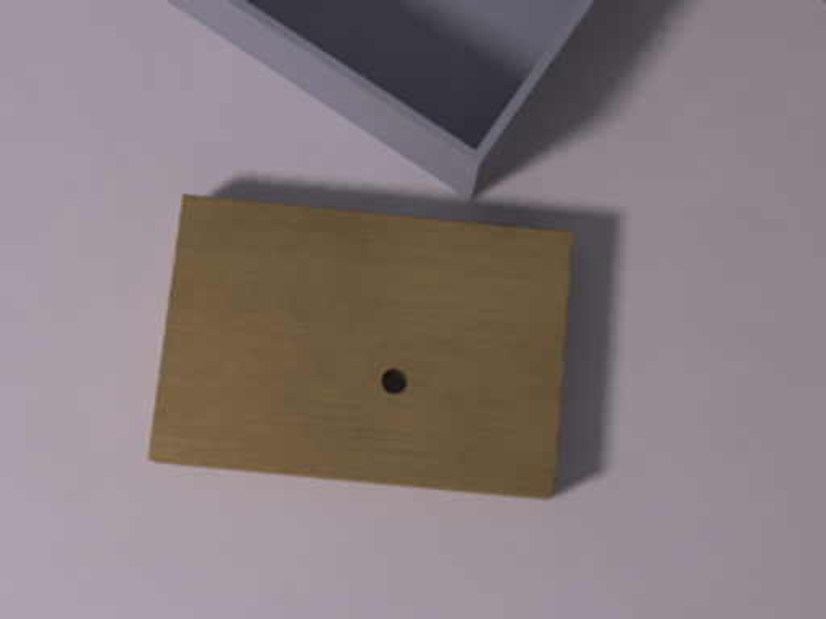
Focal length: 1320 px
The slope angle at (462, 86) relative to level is 0 deg.
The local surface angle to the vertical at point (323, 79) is 0 deg.
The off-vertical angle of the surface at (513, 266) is 90 deg.
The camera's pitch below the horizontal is 79 deg.
